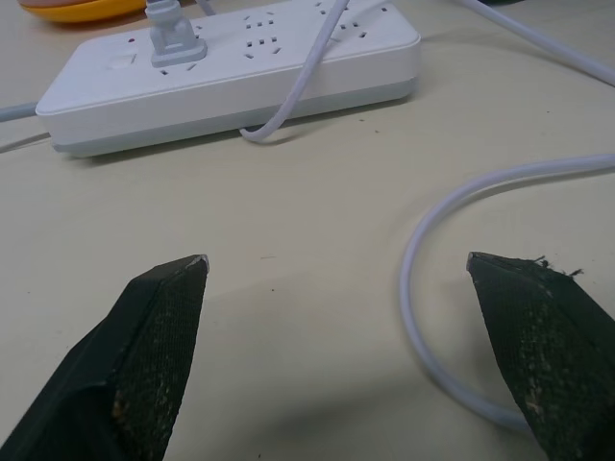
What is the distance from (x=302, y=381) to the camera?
107 millimetres

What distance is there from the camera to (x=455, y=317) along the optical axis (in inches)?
4.46

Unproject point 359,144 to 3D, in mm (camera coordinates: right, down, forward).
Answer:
(25, -42, 183)

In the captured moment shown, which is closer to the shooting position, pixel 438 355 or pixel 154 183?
pixel 438 355

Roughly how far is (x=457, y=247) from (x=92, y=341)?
0.368 ft

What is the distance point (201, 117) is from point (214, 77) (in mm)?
21

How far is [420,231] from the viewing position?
13.2cm

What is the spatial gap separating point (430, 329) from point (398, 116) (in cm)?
12.1

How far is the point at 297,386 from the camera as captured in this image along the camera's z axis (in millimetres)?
106

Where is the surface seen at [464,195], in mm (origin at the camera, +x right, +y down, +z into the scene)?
(60, -14, 144)

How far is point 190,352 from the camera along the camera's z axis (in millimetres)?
87

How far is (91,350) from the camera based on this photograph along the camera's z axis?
6.1 cm

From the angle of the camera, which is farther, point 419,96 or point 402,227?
point 419,96

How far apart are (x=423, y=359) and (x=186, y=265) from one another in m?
0.07

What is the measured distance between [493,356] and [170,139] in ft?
0.58

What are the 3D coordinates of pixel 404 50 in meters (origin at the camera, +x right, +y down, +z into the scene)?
(0.047, -0.089, 0.183)

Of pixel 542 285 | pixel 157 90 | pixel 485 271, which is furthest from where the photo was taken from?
pixel 157 90

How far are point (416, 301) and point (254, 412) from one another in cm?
5.8

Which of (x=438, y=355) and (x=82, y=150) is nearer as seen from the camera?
(x=438, y=355)

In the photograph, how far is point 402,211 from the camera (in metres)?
0.15

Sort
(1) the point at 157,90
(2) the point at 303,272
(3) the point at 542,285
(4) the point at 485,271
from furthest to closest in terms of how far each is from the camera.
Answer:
(1) the point at 157,90
(2) the point at 303,272
(4) the point at 485,271
(3) the point at 542,285

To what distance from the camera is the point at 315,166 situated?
178 millimetres

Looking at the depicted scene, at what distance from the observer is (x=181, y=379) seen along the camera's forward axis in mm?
80
